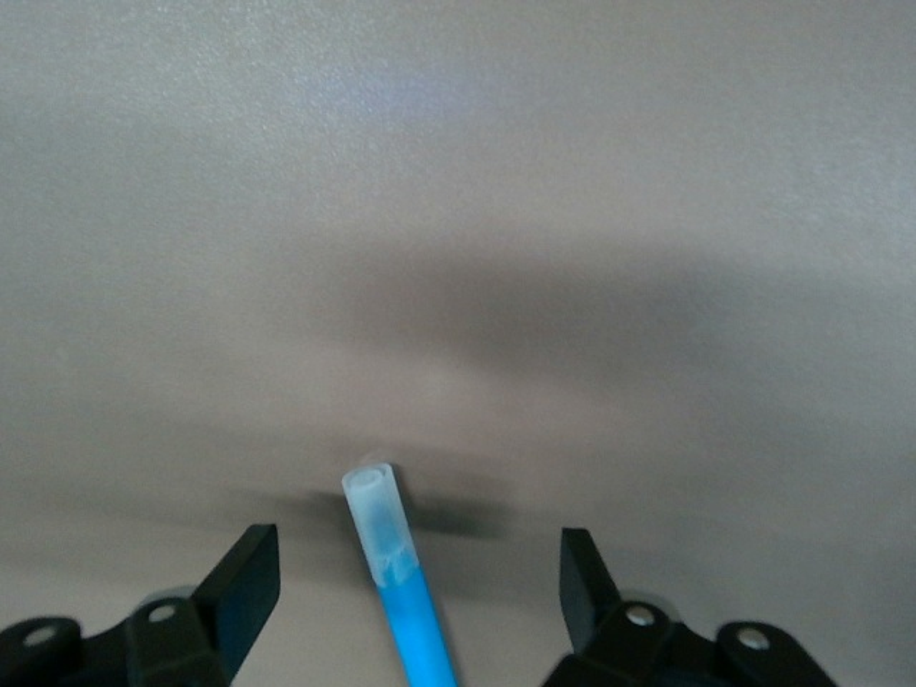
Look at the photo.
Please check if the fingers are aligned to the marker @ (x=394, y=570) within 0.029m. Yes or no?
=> yes
